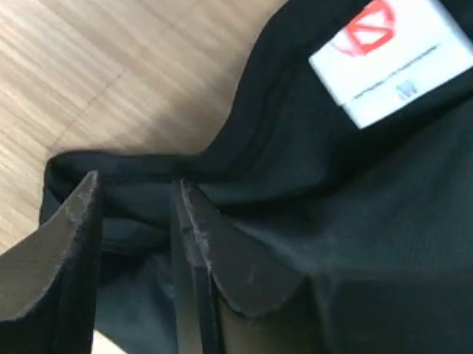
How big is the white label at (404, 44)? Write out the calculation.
Physical size ~ 3.2 cm
Edges: (334, 100), (447, 12)
Size in the image = sqrt((447 - 334)**2 + (100 - 12)**2) = 143 px
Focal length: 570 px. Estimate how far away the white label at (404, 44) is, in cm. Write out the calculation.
Depth = focal length * physical size / size in the image = 570 * 3.2 / 143 = 12.8 cm
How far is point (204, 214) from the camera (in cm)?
12.0
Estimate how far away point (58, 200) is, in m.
0.180
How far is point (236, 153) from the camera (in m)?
0.154
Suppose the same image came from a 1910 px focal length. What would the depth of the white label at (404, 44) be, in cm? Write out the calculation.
Depth = focal length * physical size / size in the image = 1910 * 3.2 / 143 = 42.7 cm
